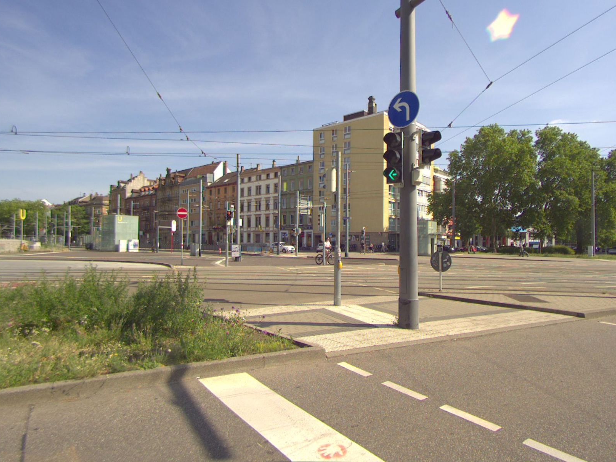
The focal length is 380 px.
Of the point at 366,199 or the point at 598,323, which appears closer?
the point at 598,323

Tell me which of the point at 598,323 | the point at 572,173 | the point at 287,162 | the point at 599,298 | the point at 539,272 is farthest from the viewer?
the point at 287,162

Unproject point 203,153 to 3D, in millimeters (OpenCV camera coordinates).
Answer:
(-5126, -3622, 18499)

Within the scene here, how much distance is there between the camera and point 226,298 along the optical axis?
9.66 metres

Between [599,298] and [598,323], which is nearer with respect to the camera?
[598,323]

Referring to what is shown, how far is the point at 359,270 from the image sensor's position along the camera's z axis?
18087mm

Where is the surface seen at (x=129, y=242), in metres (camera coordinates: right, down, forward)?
(-21.03, 1.35, 44.40)

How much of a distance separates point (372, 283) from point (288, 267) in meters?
7.75

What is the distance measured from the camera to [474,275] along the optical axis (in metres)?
16.5

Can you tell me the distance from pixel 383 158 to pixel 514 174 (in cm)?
5827

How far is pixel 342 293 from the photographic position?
10639 millimetres

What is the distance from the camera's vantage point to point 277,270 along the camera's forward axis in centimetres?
1801

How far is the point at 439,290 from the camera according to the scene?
10.4m

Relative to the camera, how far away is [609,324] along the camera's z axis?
22.7ft

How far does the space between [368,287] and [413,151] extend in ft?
21.1

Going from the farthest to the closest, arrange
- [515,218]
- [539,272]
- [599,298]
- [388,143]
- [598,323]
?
[515,218], [539,272], [599,298], [598,323], [388,143]

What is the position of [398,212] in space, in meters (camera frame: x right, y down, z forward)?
(1.54, -0.30, 6.50)

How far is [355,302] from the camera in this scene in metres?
8.92

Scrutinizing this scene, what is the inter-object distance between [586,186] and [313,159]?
44431 millimetres

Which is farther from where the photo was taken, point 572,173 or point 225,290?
point 572,173

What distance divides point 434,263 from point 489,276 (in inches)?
252

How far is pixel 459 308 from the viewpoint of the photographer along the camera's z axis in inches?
321

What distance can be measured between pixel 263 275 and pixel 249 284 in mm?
3163
